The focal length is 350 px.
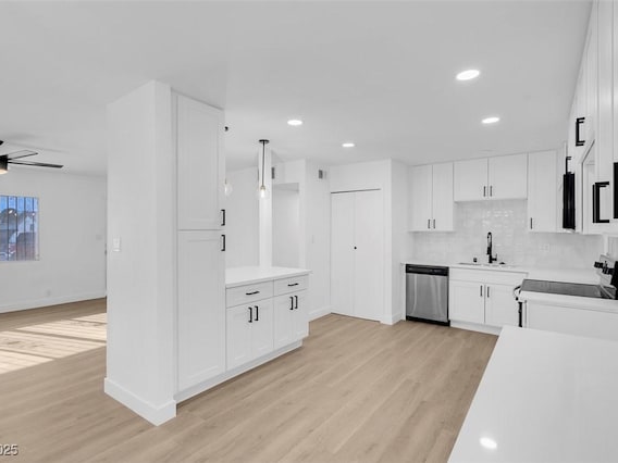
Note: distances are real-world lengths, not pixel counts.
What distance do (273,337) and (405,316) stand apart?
2559 millimetres

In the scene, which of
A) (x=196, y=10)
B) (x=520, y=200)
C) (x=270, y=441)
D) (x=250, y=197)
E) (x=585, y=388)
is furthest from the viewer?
(x=250, y=197)

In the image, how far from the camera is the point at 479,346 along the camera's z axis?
4269mm

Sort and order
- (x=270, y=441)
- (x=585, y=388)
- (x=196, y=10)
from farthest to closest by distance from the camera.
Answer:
(x=270, y=441) → (x=196, y=10) → (x=585, y=388)

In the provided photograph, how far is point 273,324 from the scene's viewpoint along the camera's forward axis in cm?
367

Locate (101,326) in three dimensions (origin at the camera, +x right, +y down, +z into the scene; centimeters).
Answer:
(-305, 140, 513)

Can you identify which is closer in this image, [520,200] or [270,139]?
[270,139]

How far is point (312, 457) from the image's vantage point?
7.13 ft

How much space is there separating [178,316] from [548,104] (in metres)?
3.45

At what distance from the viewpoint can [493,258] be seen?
5.17m

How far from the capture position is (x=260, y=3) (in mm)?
1634

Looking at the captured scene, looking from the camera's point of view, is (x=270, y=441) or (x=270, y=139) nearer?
(x=270, y=441)

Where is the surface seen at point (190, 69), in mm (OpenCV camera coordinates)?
(-777, -1071, 2299)

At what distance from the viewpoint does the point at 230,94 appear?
2703 millimetres

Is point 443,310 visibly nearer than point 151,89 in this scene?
No

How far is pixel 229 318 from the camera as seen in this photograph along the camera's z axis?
3.13 metres

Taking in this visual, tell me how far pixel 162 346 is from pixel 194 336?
12.7 inches

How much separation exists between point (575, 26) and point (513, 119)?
61.8 inches

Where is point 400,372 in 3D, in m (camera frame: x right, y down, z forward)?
(0.90, 1.39, 3.46)

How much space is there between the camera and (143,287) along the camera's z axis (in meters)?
2.56

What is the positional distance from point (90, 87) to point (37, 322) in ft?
14.7

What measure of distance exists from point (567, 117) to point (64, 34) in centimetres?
393

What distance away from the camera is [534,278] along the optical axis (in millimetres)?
3694
